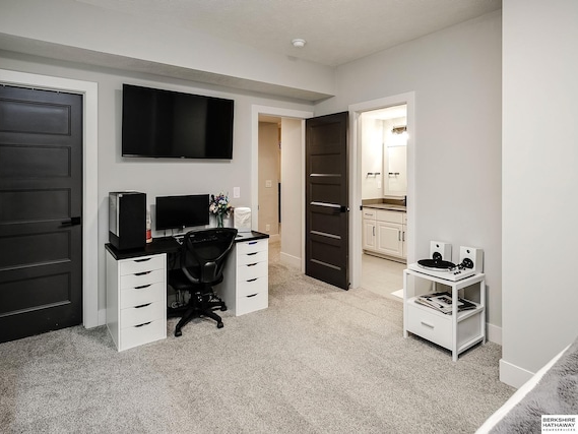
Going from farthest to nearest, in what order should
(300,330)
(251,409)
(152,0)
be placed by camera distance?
(300,330), (152,0), (251,409)

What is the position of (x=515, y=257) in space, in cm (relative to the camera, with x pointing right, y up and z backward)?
(141, -25, -225)

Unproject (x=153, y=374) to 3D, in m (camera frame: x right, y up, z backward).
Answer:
(-0.92, -1.07, -2.45)

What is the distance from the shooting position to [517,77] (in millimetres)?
2186

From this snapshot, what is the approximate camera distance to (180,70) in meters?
3.31

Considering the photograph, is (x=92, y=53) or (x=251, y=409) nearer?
(x=251, y=409)

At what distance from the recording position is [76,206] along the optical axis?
3157mm

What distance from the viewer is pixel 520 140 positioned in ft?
7.20

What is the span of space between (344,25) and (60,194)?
2.83 m

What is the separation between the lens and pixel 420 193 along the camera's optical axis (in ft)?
11.4

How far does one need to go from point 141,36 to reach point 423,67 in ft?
8.20

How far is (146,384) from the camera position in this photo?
2331 millimetres

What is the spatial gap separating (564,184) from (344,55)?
8.52ft

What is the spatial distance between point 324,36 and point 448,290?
2.59 metres

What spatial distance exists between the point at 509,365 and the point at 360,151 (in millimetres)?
2632

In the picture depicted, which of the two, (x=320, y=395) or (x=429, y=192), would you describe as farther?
(x=429, y=192)

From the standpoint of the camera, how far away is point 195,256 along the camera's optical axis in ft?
9.78

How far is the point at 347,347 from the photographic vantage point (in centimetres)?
283

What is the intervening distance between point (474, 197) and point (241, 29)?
2491 mm

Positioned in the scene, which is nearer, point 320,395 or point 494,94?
point 320,395

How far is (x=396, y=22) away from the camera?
3063 millimetres

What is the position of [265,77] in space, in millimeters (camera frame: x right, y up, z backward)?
(-240, 1427, -3709)

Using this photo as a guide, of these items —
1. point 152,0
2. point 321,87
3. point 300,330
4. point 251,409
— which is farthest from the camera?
point 321,87
